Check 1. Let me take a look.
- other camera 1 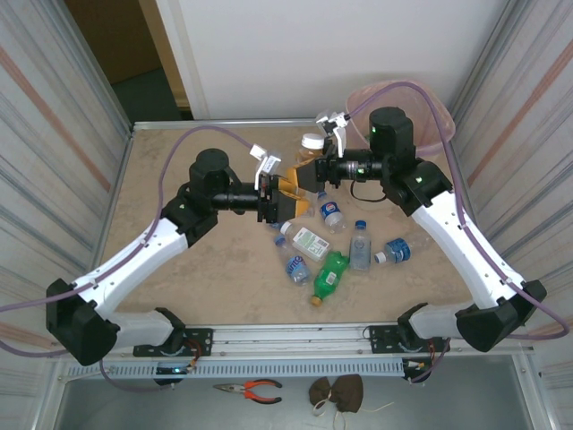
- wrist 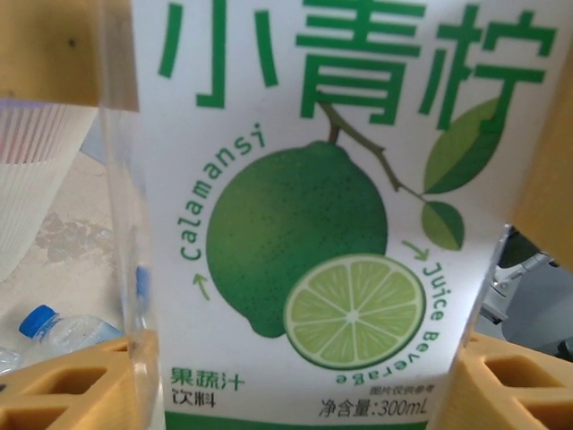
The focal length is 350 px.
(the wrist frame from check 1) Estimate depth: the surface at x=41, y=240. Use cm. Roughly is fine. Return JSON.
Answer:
{"value_cm": 46}
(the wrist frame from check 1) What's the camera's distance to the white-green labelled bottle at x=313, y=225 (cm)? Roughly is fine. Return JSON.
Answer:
{"value_cm": 5}
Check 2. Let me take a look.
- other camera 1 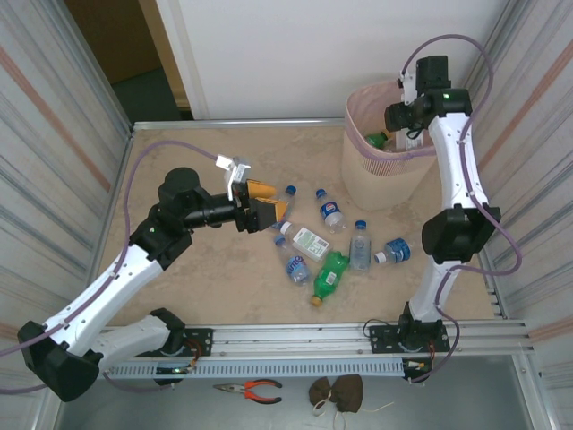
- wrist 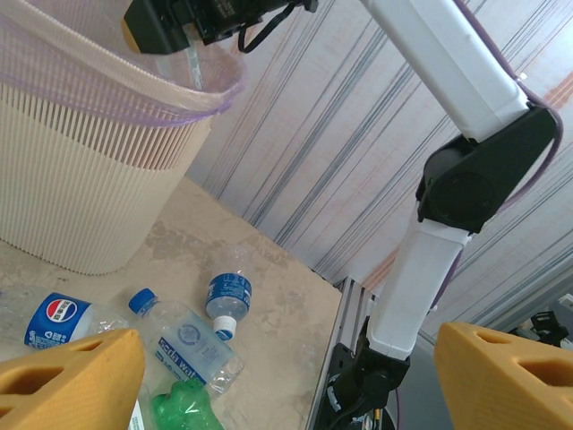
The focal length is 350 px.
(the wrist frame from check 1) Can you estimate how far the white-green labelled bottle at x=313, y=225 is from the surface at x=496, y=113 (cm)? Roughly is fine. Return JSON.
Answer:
{"value_cm": 3}
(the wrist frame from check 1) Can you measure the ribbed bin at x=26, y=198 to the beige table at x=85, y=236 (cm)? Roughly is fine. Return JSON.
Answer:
{"value_cm": 20}
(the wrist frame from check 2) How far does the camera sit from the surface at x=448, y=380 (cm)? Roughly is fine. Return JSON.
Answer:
{"value_cm": 9}
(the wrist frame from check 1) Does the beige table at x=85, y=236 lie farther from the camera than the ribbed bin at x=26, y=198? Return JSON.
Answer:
{"value": true}
